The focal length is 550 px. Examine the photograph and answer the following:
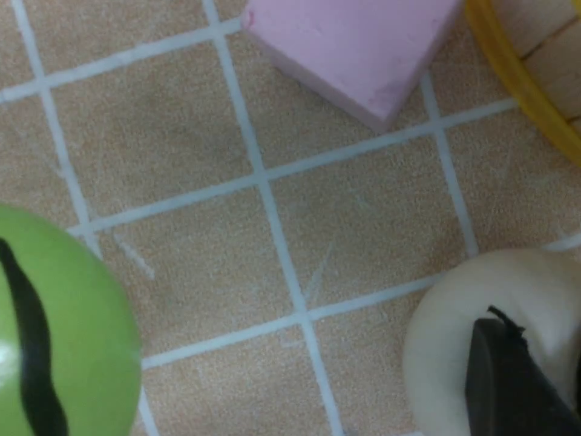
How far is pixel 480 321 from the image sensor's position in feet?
0.358

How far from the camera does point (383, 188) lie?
144 mm

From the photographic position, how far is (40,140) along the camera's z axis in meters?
0.152

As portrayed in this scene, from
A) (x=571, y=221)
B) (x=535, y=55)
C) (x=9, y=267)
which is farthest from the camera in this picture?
(x=571, y=221)

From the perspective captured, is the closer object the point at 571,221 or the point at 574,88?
the point at 574,88

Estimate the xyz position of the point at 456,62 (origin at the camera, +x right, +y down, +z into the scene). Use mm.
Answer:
(43, -41, 141)

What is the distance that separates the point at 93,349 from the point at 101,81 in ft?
0.255

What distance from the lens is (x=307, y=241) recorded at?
0.482 feet

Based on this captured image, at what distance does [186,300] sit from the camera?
0.151 meters

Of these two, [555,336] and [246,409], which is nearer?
[555,336]

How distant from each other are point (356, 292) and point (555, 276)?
0.051 meters

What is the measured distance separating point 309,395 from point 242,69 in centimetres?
8.9

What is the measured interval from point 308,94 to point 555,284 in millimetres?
77

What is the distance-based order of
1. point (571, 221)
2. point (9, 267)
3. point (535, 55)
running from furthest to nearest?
point (571, 221)
point (535, 55)
point (9, 267)

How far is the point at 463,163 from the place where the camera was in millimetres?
142

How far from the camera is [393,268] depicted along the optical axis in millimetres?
145

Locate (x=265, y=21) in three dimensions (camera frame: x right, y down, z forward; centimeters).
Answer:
(-0.5, -4.0, 11.2)

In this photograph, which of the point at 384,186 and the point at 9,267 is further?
the point at 384,186

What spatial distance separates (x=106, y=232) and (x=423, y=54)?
9.5 cm

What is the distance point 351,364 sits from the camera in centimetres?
14.7

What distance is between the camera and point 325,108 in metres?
0.145

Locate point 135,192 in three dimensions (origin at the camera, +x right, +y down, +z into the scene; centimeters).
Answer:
(-4.1, -0.7, 15.0)

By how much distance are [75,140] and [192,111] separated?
1.27 inches
